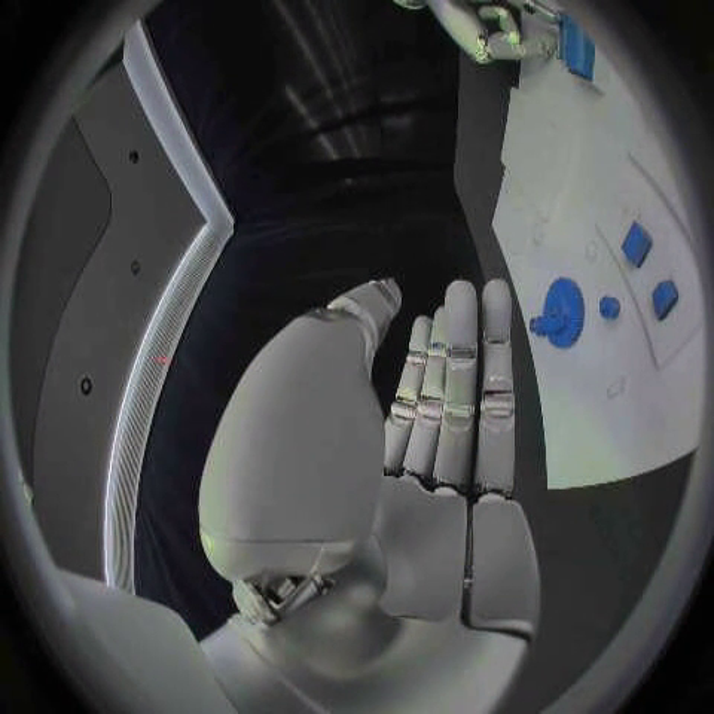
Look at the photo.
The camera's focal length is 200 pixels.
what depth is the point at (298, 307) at It's roughly 80.8 cm from the lens.
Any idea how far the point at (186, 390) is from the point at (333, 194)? 128.2 cm or so.
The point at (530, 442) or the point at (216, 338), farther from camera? the point at (216, 338)
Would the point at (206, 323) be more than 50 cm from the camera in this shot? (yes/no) Yes
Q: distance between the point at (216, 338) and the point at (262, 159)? 104.0 cm
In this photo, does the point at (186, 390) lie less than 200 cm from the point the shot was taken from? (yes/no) Yes
